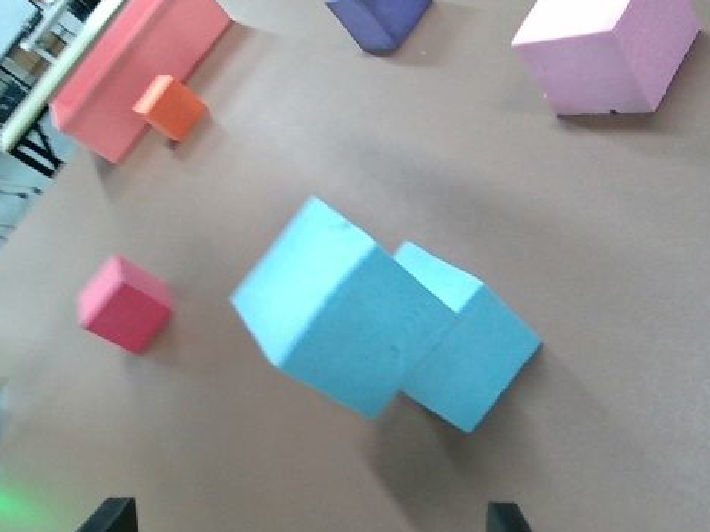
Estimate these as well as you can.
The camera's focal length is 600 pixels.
**Question:** What width must the gripper clear to close on the sky-blue block seen at column 333, row 311?
**Answer:** 0.081 m

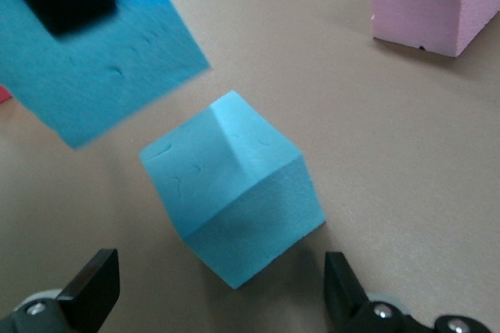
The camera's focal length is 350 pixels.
**Question:** What width must the gripper clear to close on the resting blue block seen at column 232, row 181?
**Answer:** 0.060 m

